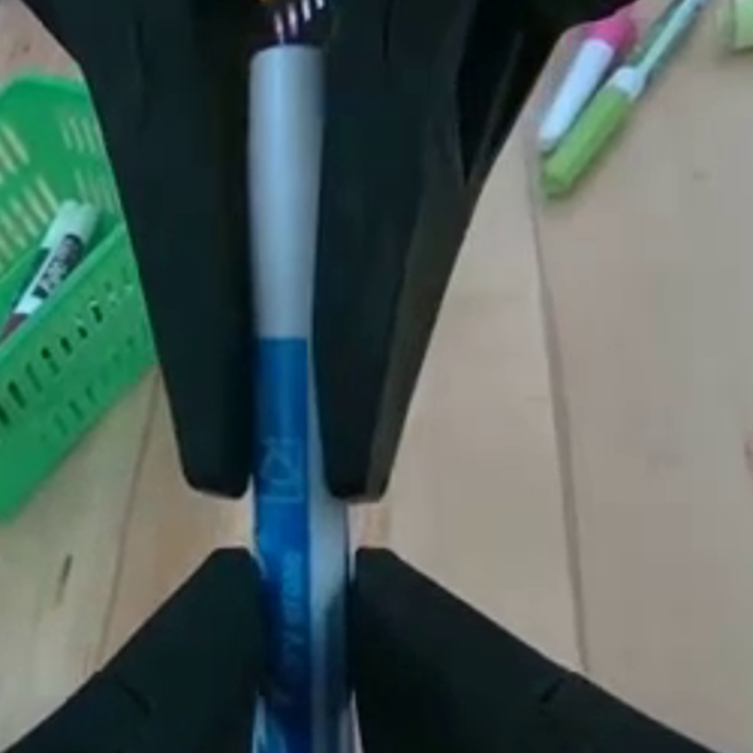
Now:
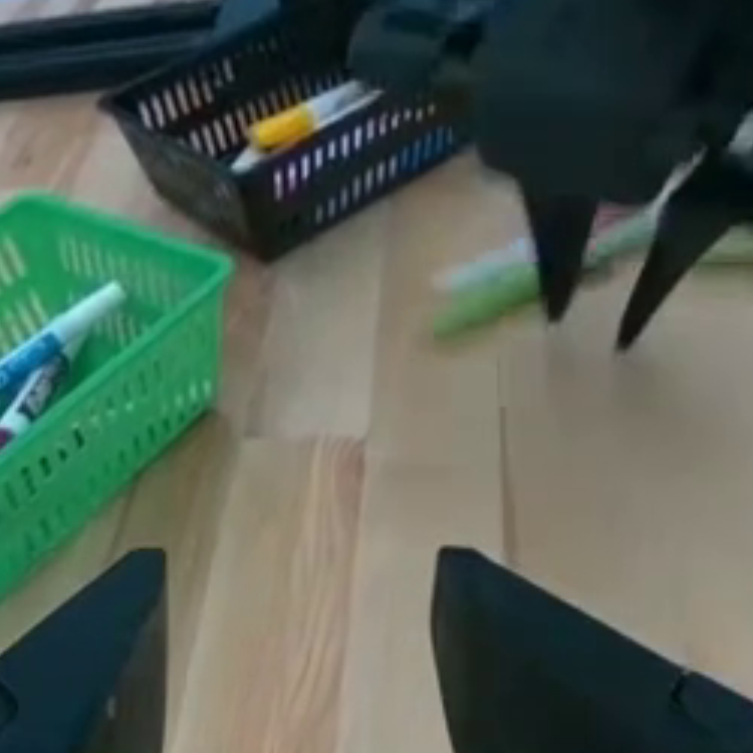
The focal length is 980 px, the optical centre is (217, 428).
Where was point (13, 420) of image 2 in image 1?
[29, 304]
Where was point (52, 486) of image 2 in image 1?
[76, 364]
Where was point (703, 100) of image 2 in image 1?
moved
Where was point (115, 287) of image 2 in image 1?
hidden
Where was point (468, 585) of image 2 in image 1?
on the gripper
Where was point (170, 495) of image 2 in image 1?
hidden
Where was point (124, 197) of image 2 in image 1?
hidden
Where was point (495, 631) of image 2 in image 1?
on the gripper
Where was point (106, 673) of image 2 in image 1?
on the gripper
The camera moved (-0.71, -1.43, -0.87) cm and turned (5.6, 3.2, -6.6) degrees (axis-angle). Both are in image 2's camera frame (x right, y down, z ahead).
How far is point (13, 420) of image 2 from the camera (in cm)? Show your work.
Same point in image 1: (29, 304)
Lens distortion: small
With the camera's turn undone = (29, 304) rotated by (-5.6, -3.2, 6.6) degrees = (-16, 375)
Disparity in y = 375 - 420 = -45 px
Pixels from centre = 375 - 428 = -53 px
Depth = (focal length * move down - pixels from centre * move ahead) / disparity = (980 * (-1.43) - (-53) * (-0.87)) / (-45) = (-1401.4 - 46.11) / (-45) = -1447.51 / (-45) = 32.2 cm
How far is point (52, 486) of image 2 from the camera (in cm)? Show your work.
Same point in image 1: (76, 364)
Lens distortion: small
With the camera's turn undone = (76, 364) rotated by (-5.6, -3.2, 6.6) degrees = (23, 440)
Disparity in y = 440 - 486 = -46 px
Pixels from centre = 440 - 428 = 12 px
Depth = (focal length * move down - pixels from centre * move ahead) / disparity = (980 * (-1.43) - 12 * (-0.87)) / (-46) = (-1401.4 - (-10.44)) / (-46) = -1390.96 / (-46) = 30.2 cm
